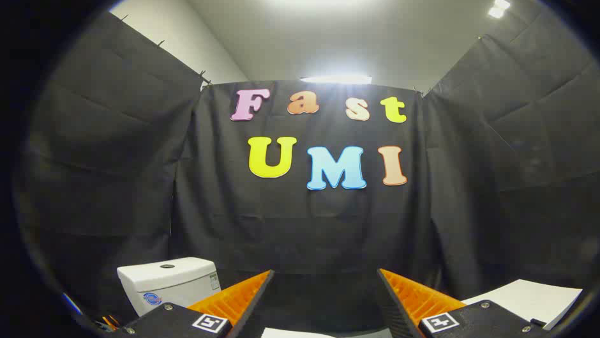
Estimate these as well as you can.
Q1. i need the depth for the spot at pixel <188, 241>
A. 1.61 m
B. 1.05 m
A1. B.

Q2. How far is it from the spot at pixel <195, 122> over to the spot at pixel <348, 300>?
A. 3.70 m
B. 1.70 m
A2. B.

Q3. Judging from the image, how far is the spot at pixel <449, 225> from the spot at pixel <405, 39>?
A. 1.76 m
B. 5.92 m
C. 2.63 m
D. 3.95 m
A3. C.

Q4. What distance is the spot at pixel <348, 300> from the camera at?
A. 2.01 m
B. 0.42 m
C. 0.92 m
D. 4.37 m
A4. C.

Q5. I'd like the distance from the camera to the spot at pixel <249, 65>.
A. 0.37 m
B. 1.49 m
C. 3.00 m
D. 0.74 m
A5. C.

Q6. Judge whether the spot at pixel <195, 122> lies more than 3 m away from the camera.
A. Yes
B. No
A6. B.

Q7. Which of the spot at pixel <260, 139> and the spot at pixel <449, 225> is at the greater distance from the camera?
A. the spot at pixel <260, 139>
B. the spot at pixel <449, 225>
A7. A.

